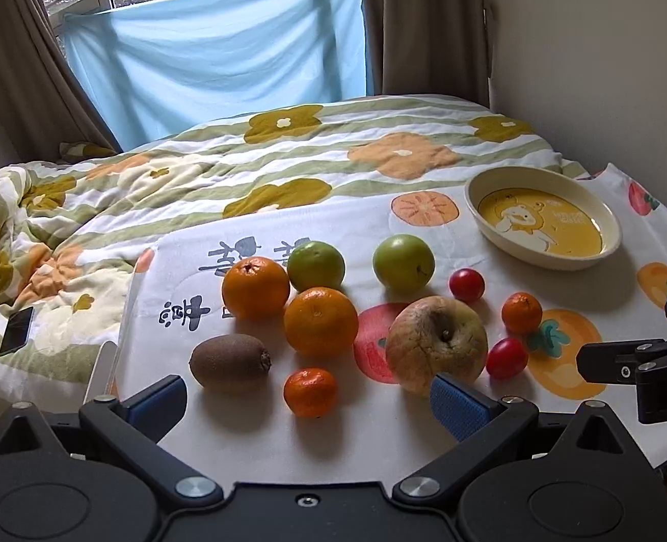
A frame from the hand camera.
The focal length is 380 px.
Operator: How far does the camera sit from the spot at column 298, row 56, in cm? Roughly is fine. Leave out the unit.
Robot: 145
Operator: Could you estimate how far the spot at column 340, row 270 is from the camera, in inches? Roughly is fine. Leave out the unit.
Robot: 13
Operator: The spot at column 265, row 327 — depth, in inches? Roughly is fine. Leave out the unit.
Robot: 13
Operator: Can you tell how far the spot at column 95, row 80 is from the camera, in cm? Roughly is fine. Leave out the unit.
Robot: 128
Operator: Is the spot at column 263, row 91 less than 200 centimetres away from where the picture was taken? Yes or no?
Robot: yes
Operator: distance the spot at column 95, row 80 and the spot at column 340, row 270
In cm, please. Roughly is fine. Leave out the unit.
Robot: 164
